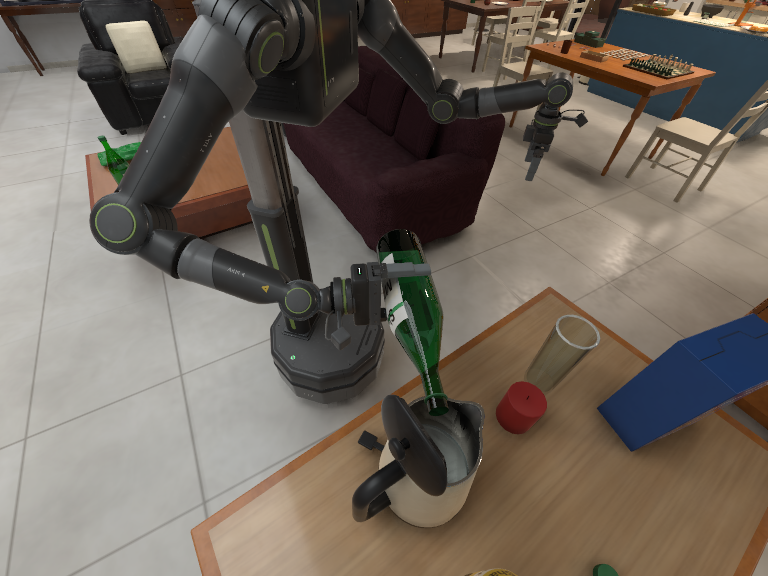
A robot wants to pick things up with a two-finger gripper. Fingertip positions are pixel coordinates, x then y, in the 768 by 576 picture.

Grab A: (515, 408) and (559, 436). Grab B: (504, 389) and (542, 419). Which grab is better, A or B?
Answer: B

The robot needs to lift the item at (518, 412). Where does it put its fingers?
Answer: [[501, 388], [544, 422]]

